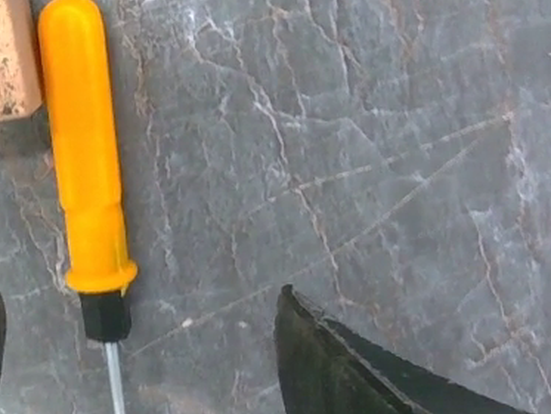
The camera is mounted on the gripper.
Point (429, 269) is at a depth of 20 centimeters.
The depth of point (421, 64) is 18 centimeters.
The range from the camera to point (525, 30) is 18 centimeters.
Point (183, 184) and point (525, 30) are 10 centimeters apart.
